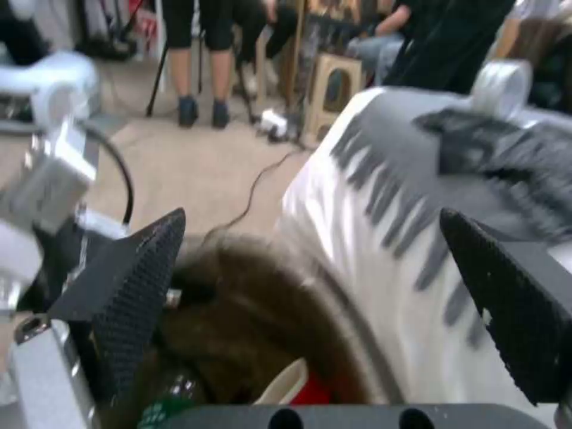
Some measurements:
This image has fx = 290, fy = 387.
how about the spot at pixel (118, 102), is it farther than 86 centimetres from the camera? Yes.
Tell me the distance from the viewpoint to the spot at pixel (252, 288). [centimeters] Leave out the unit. 28.4
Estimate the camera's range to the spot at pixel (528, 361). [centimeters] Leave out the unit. 7.6
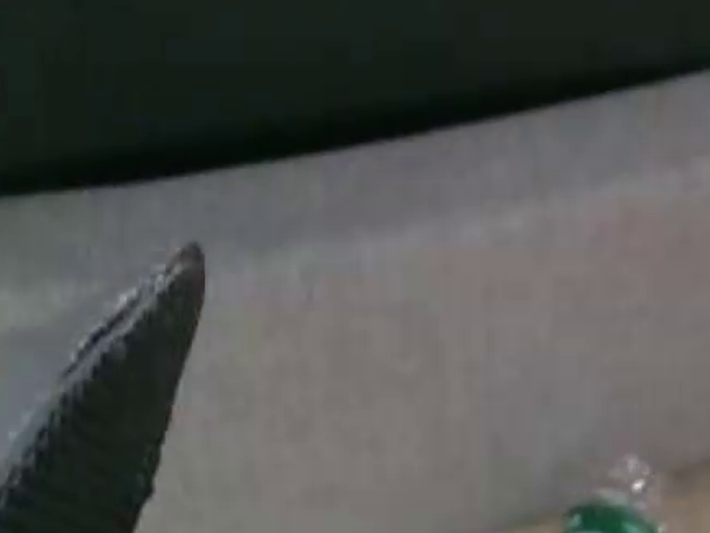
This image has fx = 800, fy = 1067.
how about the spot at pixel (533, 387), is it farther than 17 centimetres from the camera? Yes.
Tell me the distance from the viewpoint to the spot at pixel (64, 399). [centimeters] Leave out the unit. 9.1
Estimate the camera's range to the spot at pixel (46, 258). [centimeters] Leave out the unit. 36.1
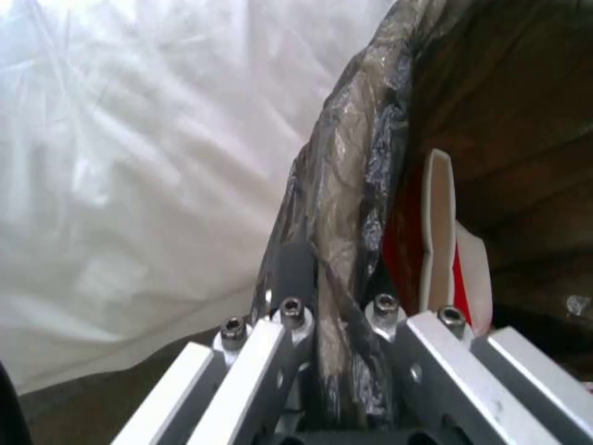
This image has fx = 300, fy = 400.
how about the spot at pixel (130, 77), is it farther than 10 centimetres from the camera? Yes.
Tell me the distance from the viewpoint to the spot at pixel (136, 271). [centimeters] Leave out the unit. 30.3
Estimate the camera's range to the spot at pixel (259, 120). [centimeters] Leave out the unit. 28.0
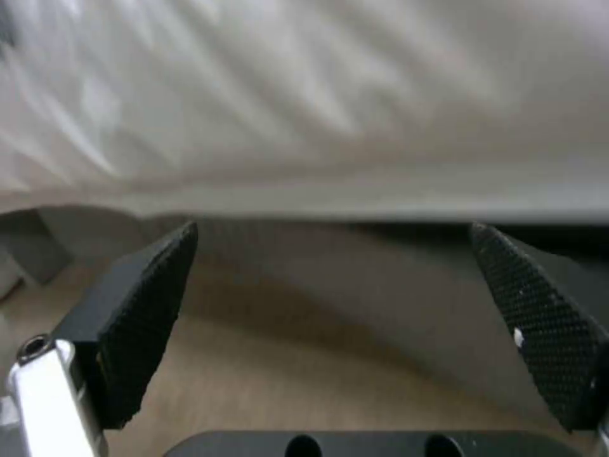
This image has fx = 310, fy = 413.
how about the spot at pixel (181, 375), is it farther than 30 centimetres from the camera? Yes.
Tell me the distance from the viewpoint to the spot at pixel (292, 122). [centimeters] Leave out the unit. 27.9
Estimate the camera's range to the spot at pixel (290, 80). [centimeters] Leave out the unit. 26.1
